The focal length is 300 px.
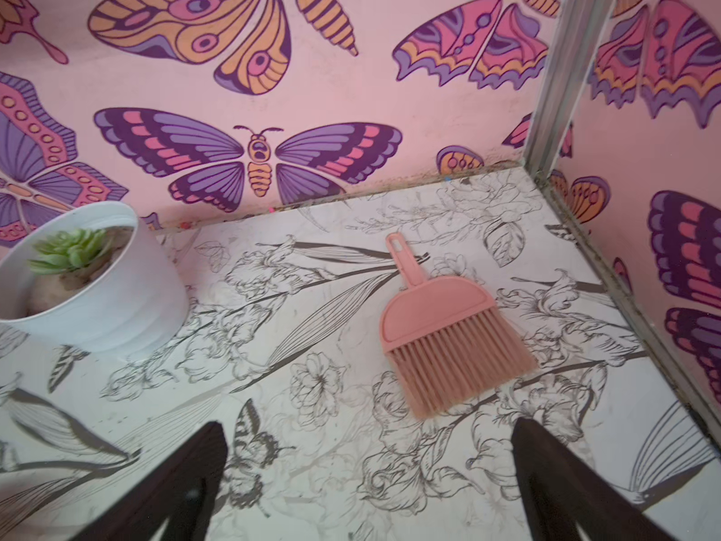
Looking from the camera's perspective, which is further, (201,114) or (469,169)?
(469,169)

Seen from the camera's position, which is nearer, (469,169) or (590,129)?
(590,129)

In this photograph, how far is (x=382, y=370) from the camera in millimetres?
286

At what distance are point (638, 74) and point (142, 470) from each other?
56.4 centimetres

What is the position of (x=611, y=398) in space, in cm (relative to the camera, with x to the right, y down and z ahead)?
(20.3, 9.6, 24.1)

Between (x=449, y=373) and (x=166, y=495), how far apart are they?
0.234m

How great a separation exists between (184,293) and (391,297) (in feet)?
0.784

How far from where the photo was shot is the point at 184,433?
28.5 centimetres

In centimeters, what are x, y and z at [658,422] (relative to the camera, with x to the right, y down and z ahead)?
(22.8, 10.8, 22.7)

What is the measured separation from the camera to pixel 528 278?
31.4 centimetres

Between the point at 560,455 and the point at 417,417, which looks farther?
the point at 417,417

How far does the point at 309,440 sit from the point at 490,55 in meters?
0.431

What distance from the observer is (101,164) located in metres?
0.414

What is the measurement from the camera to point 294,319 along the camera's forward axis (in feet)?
1.098

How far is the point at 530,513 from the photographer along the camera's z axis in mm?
91

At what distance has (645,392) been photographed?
0.239 m

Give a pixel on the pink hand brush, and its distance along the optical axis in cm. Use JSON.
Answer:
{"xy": [449, 327], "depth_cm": 29.1}

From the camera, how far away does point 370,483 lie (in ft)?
0.783
